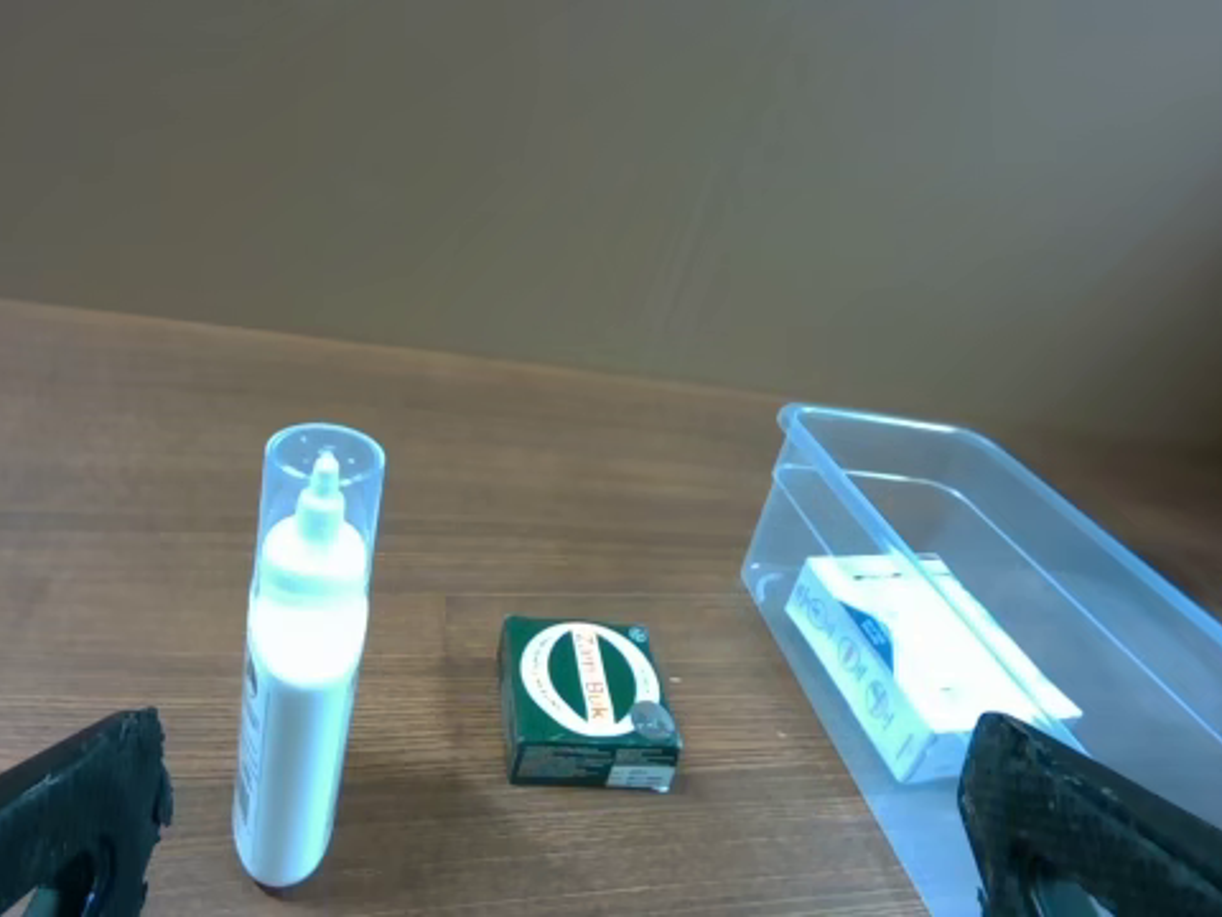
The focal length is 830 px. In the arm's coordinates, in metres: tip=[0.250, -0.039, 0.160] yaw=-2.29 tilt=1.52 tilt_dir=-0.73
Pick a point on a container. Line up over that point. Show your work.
Container: pixel (899, 487)
Where the gripper would land: below the picture
Offset right in the picture ~ 0.203 m
Offset up in the picture ~ 0.320 m
Picture right, in the arm's axes = (cos(yaw), sin(yaw)) = (cos(-2.29), sin(-2.29)) = (-0.659, -0.752)
Picture up, in the arm's axes = (-sin(yaw), cos(yaw)) = (0.752, -0.659)
Move = offset right * picture right + offset up * picture up = 0.203 * (-0.659, -0.752) + 0.320 * (0.752, -0.659) = (0.107, -0.364) m
New position = tip + move = (0.250, -0.039) + (0.107, -0.364) = (0.357, -0.403) m
Distance to move = sqrt(0.107**2 + (-0.364)**2) = 0.379 m
Lined up before the move (within 0.02 m)? 0.379 >= 0.02, so no
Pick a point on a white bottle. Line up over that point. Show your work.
White bottle: pixel (327, 462)
Where the gripper would land: below the picture
Offset right in the picture ~ -0.054 m
Offset up in the picture ~ 0.109 m
Picture right, in the arm's axes = (cos(yaw), sin(yaw)) = (cos(-2.29), sin(-2.29)) = (-0.659, -0.752)
Picture up, in the arm's axes = (-sin(yaw), cos(yaw)) = (0.752, -0.659)
Move = offset right * picture right + offset up * picture up = -0.054 * (-0.659, -0.752) + 0.109 * (0.752, -0.659) = (0.118, -0.031) m
New position = tip + move = (0.250, -0.039) + (0.118, -0.031) = (0.368, -0.070) m
Distance to move = sqrt(0.118**2 + (-0.031)**2) = 0.122 m
Lined up before the move (within 0.02 m)? 0.122 >= 0.02, so no
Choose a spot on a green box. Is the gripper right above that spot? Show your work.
Green box: pixel (594, 737)
Where the gripper would land: below the picture
Offset right in the picture ~ 0.035 m
Offset up in the picture ~ 0.146 m
Picture right, in the arm's axes = (cos(yaw), sin(yaw)) = (cos(-2.29), sin(-2.29)) = (-0.659, -0.752)
Picture up, in the arm's axes = (-sin(yaw), cos(yaw)) = (0.752, -0.659)
Move = offset right * picture right + offset up * picture up = 0.035 * (-0.659, -0.752) + 0.146 * (0.752, -0.659) = (0.087, -0.123) m
New position = tip + move = (0.250, -0.039) + (0.087, -0.123) = (0.337, -0.162) m
Distance to move = sqrt(0.087**2 + (-0.123)**2) = 0.151 m
Lined up (within 0.02 m)? 0.151 >= 0.02, so no
